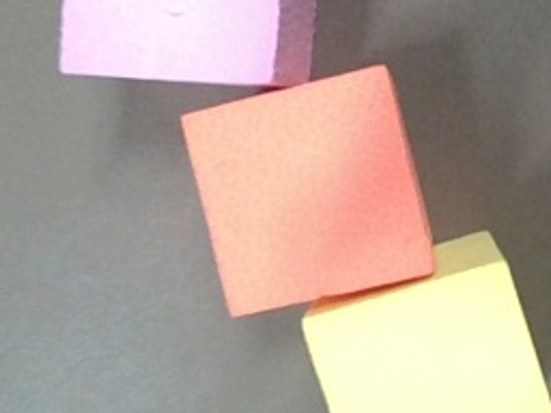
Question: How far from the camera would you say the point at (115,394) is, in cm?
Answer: 31.9

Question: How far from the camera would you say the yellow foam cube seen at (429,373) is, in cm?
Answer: 23.5

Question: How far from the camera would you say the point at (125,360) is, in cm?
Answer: 31.6

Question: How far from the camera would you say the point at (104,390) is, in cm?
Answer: 31.9

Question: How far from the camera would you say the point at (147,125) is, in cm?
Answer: 30.4

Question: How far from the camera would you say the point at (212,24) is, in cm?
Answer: 23.5

